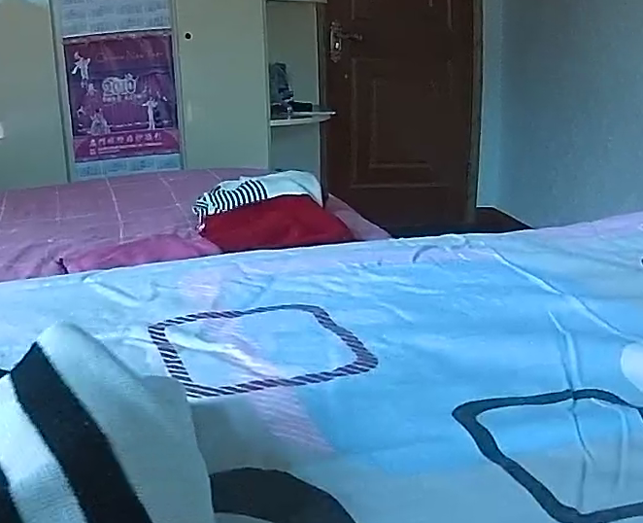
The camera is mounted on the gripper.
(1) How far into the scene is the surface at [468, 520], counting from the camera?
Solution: approximately 0.3 metres
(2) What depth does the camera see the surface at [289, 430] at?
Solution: approximately 0.3 metres
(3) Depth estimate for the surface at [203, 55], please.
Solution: approximately 2.7 metres
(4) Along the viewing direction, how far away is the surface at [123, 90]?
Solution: approximately 2.6 metres
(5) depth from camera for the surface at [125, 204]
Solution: approximately 1.8 metres
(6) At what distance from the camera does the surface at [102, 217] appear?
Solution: approximately 1.7 metres
